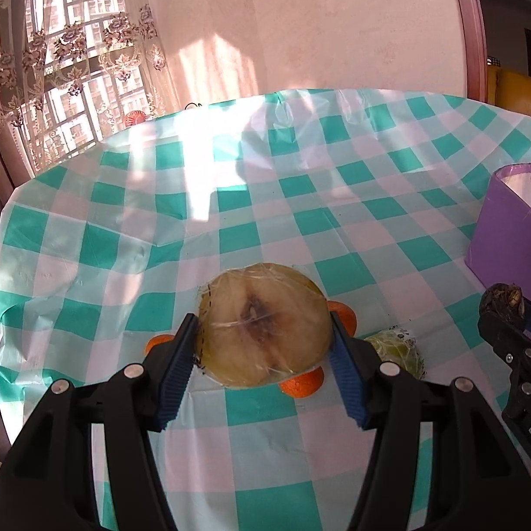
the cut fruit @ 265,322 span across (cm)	6
